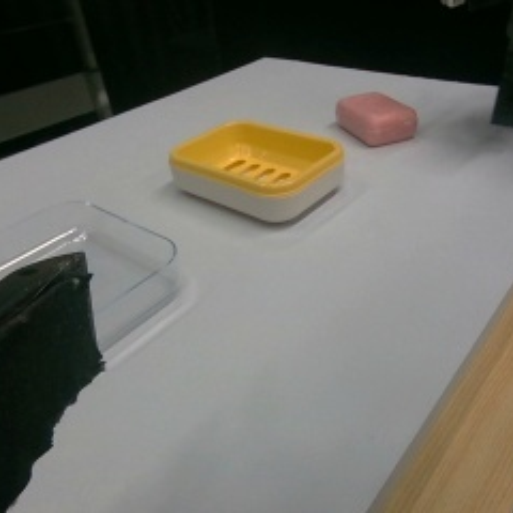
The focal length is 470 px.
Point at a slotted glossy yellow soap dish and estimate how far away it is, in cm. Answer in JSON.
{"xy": [261, 167], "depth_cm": 40.6}
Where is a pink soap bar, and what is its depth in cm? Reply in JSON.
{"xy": [375, 116], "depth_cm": 43.8}
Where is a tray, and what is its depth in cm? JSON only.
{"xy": [129, 253], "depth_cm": 33.7}
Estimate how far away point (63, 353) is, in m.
0.080
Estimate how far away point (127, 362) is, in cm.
25.4
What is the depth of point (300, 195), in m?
0.336
